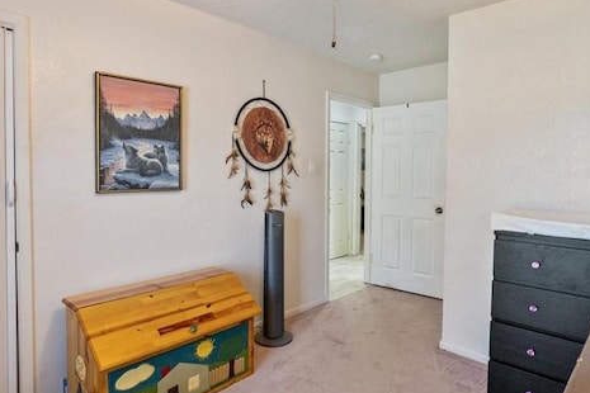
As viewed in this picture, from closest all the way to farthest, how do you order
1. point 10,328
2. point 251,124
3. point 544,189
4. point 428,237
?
point 10,328 < point 544,189 < point 251,124 < point 428,237

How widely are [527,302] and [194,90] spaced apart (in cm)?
239

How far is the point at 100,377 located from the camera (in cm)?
183

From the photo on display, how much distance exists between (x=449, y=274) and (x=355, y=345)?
2.86ft

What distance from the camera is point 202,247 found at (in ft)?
9.19

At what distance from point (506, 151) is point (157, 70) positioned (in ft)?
7.64

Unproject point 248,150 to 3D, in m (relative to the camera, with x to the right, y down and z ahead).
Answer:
(-0.37, -0.37, 3.05)

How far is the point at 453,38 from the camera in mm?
2731

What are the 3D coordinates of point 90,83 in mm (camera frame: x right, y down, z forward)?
(-1161, -646, 2194)

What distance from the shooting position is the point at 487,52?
102 inches

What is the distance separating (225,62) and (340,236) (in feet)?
11.9

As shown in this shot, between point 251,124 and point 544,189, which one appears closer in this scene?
point 544,189

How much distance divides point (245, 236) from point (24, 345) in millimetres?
1525

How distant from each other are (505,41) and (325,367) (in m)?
2.45

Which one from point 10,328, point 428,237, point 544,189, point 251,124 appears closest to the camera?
point 10,328

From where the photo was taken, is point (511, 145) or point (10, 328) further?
point (511, 145)

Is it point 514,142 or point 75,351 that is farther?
point 514,142

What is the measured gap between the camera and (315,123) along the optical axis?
11.9 ft

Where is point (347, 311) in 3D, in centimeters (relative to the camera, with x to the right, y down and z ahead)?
(48, 107, 368)

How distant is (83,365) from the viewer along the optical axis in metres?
1.96

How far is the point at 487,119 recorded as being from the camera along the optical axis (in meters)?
2.63

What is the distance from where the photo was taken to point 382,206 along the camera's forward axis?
4368 mm

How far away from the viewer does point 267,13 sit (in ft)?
8.84
